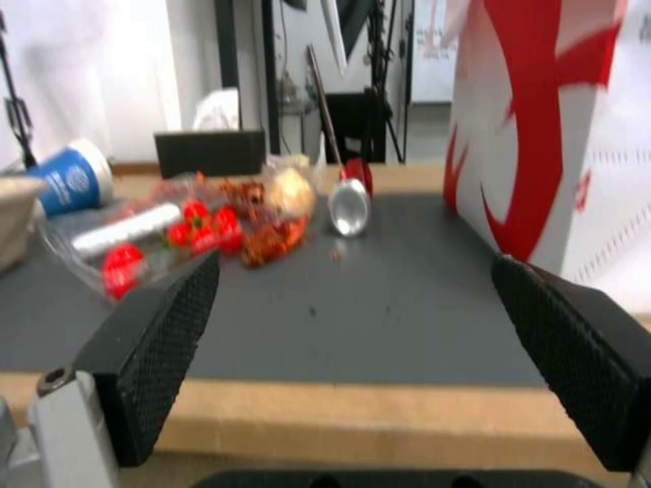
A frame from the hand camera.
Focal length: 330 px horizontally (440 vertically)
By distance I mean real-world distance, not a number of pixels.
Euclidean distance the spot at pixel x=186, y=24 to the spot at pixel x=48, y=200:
52 centimetres
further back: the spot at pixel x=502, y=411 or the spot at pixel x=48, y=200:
the spot at pixel x=48, y=200
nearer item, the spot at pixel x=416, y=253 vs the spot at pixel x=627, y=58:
the spot at pixel x=627, y=58
